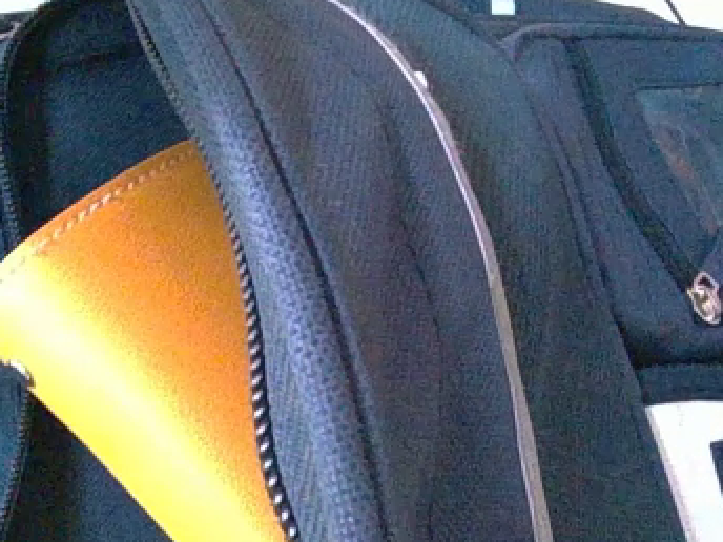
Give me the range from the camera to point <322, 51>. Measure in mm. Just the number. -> 125
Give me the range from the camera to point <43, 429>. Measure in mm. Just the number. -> 174
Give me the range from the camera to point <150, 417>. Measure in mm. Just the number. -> 149
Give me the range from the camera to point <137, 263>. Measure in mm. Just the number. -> 160
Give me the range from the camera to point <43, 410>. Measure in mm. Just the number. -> 175
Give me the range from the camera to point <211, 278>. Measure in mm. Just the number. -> 163
